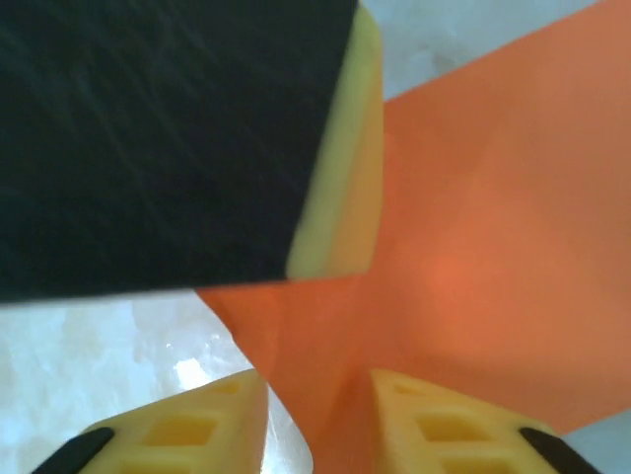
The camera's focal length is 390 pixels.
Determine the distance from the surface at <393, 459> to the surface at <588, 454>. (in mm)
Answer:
77 millimeters.
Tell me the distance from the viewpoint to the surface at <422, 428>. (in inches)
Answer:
2.8 inches.
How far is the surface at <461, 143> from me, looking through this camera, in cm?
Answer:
13.3 centimeters.
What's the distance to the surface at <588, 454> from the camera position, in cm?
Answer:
10.5 centimeters.
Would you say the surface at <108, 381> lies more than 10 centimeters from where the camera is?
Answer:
Yep.
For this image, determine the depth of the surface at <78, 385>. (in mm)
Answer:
144 millimeters.
